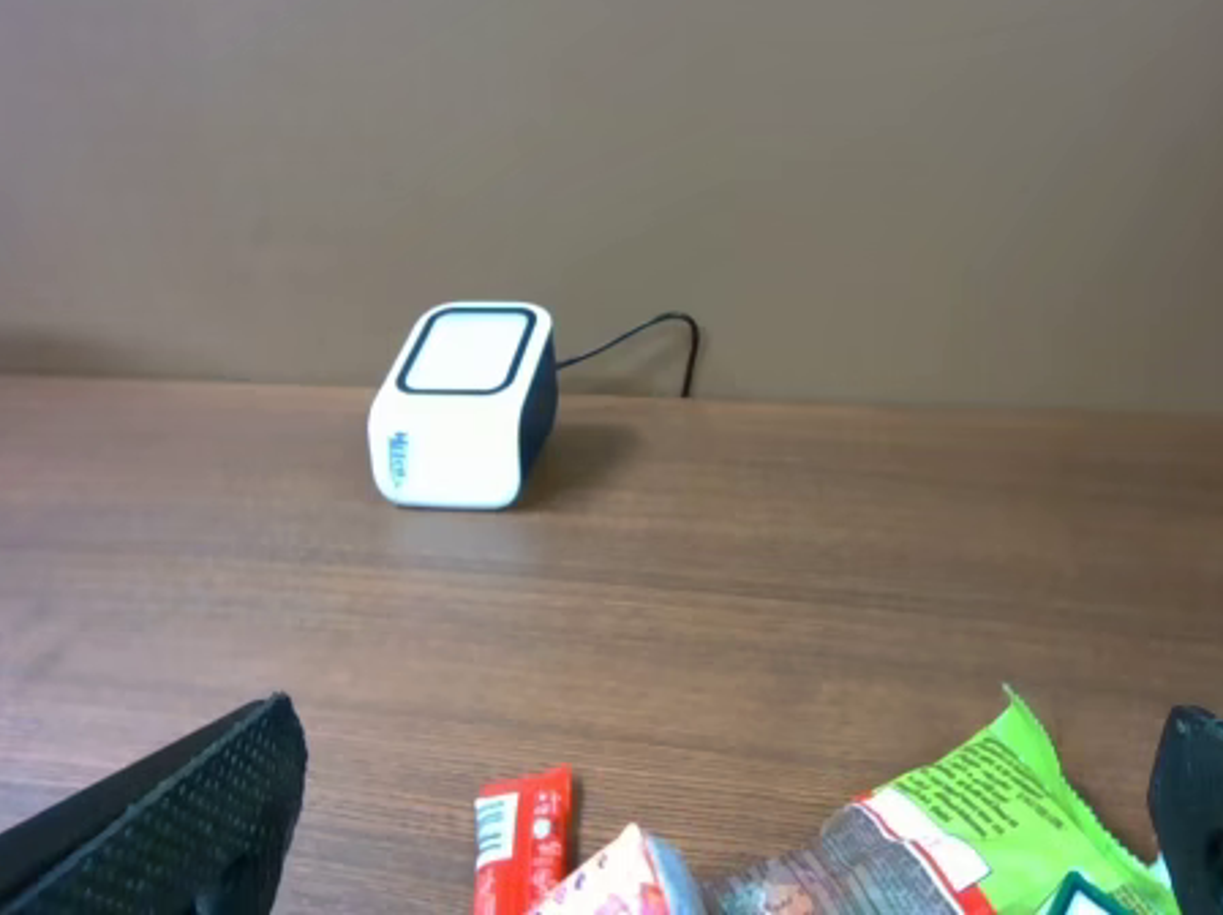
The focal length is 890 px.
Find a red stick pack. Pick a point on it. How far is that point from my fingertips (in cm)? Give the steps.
Where the fingertips would meet: at (725, 746), depth ≈ 9.5 cm
Red stick pack: at (521, 804), depth ≈ 30.6 cm
Forward = object depth - fingertip depth = 30.6 - 9.5 = 21.1 cm
Right of the fingertips ≈ -7.1 cm
Down from the fingertips ≈ 9.9 cm
Distance = √(forward² + right² + down²) = √(21.1² + (-7.1)² + 9.9²) = 24.4 cm
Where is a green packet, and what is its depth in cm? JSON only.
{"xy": [968, 837], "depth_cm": 26.6}
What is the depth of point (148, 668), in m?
0.391
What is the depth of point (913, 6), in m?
0.520
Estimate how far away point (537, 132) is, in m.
0.589
